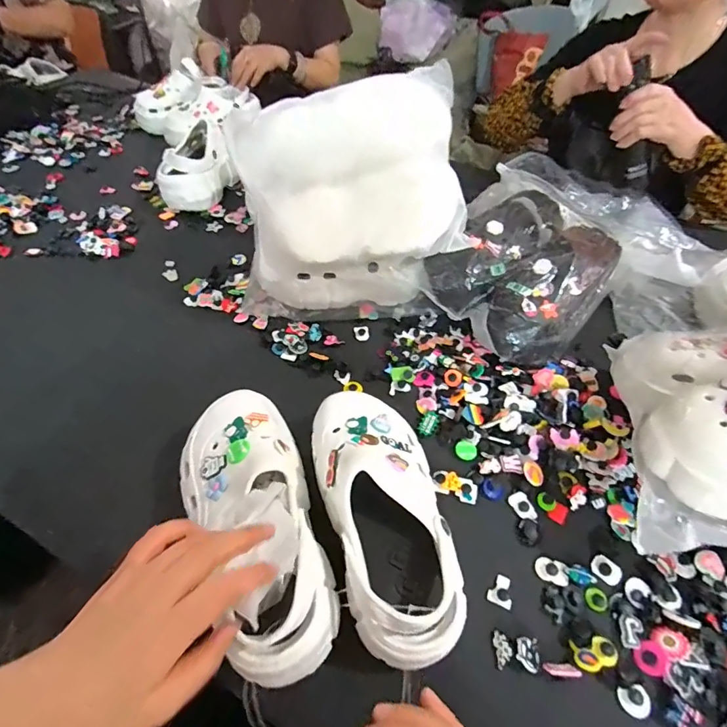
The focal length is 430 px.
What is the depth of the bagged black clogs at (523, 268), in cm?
62.2
